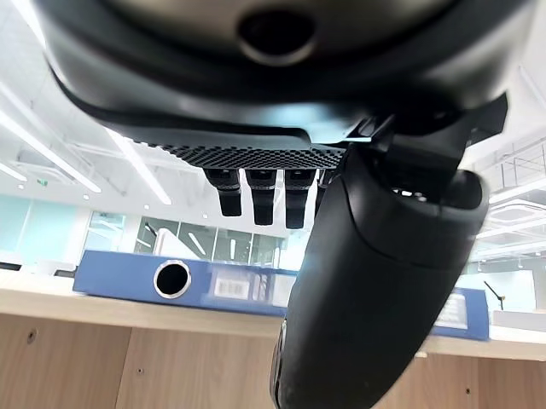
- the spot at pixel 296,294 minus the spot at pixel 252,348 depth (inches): -13
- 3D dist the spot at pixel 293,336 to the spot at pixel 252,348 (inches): 15
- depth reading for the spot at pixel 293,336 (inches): 3
